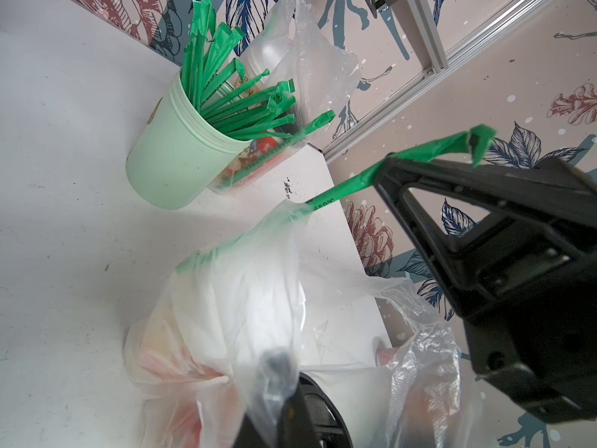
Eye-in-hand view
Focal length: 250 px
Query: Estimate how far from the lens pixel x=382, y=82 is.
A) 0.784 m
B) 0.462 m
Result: A
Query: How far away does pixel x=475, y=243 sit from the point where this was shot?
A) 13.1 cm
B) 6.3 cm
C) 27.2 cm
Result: A
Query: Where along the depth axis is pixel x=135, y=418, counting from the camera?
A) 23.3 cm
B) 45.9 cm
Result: A
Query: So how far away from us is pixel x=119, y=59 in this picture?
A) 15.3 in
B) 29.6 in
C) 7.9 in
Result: A
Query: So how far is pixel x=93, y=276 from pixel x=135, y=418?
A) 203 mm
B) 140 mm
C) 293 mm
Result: B
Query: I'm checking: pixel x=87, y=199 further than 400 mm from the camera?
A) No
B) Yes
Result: A
